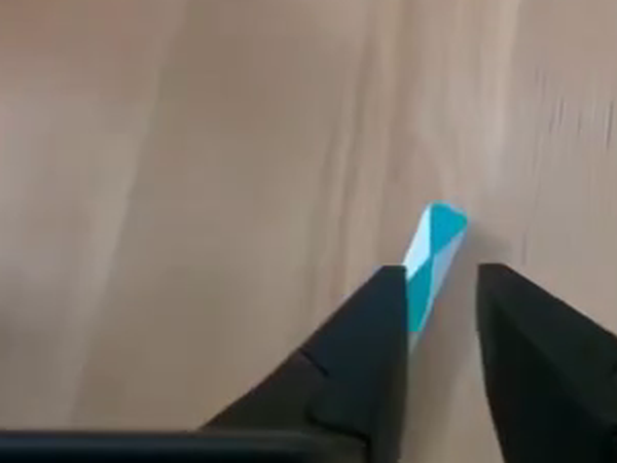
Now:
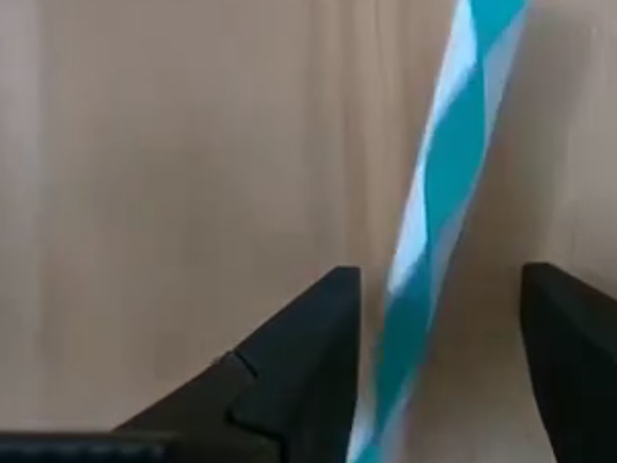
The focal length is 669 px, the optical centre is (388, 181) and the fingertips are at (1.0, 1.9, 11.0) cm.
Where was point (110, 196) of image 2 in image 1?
[154, 308]
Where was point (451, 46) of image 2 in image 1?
[413, 247]
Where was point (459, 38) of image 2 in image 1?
[420, 242]
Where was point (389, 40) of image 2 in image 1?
[370, 238]
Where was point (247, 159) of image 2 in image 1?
[259, 298]
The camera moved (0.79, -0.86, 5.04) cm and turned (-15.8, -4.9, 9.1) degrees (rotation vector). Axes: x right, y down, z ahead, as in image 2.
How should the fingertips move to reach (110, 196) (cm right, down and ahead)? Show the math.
In image 1: (154, 308)
Lens distortion: small
Corrected for the turn = (154, 308) rotated by (15.8, 4.9, -9.1) degrees = (228, 151)
Disparity in x = 228 - 110 = 118 px
Pixels from centre = 228 - 388 = -160 px
Depth = (focal length * move right - pixels from centre * move ahead) / disparity = (669 * 0.79 - (-160) * 5.04) / 118 = (528.51 - (-806.4)) / 118 = 1334.91 / 118 = 11.3 cm
Right of the camera = (x - centre x) * depth / focal length = (110 - 388) * 11.3 / 669 = -4.7 cm
Down from the camera = (y - centre y) * depth / focal length = (196 - 181) * 11.3 / 669 = 0.3 cm
From the fingertips = (right, down, depth) - fingertips = (-4.7, 0.3, 11.3) - (1.0, 1.9, 11.0) = (-5.7, -1.6, 0.3) cm
Between the fingers? no
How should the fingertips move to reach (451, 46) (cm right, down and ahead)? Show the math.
In image 1: (413, 247)
Lens distortion: small, but the parallax is too slight for a reliable depth
Depth ≈ 10.1 cm
Right of the camera = (x - centre x) * depth / focal length = (451 - 388) * 10.1 / 669 = 1.0 cm
Down from the camera = (y - centre y) * depth / focal length = (46 - 181) * 10.1 / 669 = -2.0 cm
From the fingertips = (right, down, depth) - fingertips = (1.0, -2.0, 10.1) - (1.0, 1.9, 11.0) = (0.0, -3.9, -0.9) cm
Between the fingers? no
